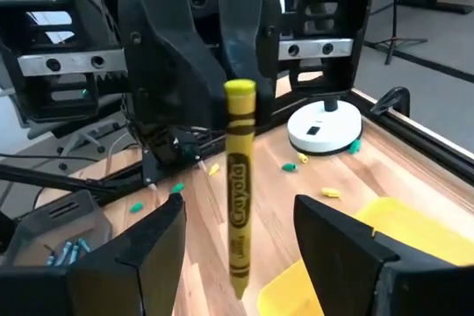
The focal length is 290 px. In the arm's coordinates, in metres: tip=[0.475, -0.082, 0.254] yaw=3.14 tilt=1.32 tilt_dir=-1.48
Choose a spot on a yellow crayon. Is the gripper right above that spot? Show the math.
Yellow crayon: at (238, 183)
Going straight down, the gripper lands at: (245, 206)
Gap right in the image ~ 0.002 m
Gap up in the image ~ -0.007 m (measured in the arm's xy plane; from this camera angle, the point appears above the landing spot)
Image right, in the arm's axes = (cos(yaw), sin(yaw)) = (cos(3.14), sin(3.14)) = (-1.000, 0.002)
Image up, in the arm's axes = (-sin(yaw), cos(yaw)) = (-0.002, -1.000)
Move = gap right * image right + gap up * image up = 0.002 * (-1.000, 0.002) + (-0.007) * (-0.002, -1.000) = (-0.002, 0.007) m
New position = tip + move = (0.475, -0.082) + (-0.002, 0.007) = (0.473, -0.075) m
Length of the move = sqrt((-0.002)**2 + 0.007**2) = 0.007 m
Lined up (within 0.02 m)? 0.007 < 0.02, so yes
